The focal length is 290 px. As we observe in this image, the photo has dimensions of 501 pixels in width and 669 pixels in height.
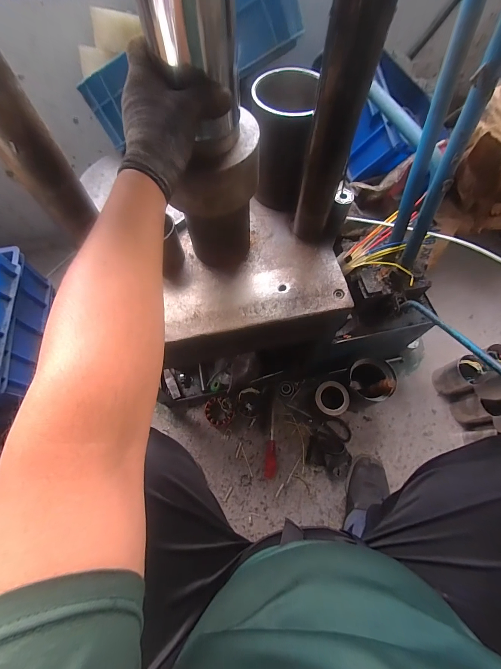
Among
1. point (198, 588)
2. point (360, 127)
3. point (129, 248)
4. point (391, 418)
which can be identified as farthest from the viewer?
point (391, 418)

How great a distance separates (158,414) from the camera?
881mm

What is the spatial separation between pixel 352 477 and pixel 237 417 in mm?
351

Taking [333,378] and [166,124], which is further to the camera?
[333,378]

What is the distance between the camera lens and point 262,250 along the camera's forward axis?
0.576m

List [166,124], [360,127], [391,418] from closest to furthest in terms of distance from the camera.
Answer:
[166,124], [360,127], [391,418]

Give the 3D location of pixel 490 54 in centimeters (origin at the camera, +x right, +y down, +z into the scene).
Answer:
(27.9, -32.6, 34.0)

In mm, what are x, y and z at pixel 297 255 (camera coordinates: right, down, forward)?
(92, -155, 573)

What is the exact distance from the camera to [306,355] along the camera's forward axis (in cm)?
90.2

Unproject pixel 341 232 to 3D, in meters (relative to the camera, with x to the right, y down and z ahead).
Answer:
(0.226, -0.254, 0.726)

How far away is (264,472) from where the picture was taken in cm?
81.5

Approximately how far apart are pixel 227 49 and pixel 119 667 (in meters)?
0.484

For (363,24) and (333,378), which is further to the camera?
(333,378)

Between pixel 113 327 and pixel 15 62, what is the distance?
930 millimetres

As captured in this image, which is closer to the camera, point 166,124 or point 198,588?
point 166,124

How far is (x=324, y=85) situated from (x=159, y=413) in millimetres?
839

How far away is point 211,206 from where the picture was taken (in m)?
0.395

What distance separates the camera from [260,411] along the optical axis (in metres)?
0.875

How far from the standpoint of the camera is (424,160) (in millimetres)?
492

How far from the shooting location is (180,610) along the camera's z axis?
360 mm

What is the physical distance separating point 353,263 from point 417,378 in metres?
0.520

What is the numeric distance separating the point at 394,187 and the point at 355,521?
777 mm

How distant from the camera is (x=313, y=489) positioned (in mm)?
804
